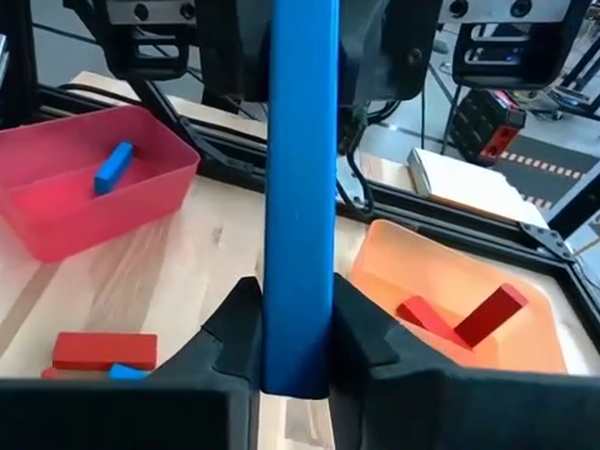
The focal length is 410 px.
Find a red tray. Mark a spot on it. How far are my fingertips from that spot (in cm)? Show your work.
Where the fingertips would meet: pixel (279, 296), depth ≈ 10.9 cm
Red tray: pixel (84, 176), depth ≈ 45.9 cm
Ahead = object depth − fingertip depth = 45.9 − 10.9 = 35.0 cm
Right of the fingertips ≈ -18.8 cm
Down from the fingertips ≈ -7.6 cm
Total distance = √(ahead² + right² + down²) = √(35.0² + (-18.8)² + (-7.6)²) = 40.4 cm
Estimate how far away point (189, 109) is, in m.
0.614
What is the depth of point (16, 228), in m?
0.365
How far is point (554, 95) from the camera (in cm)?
372.6
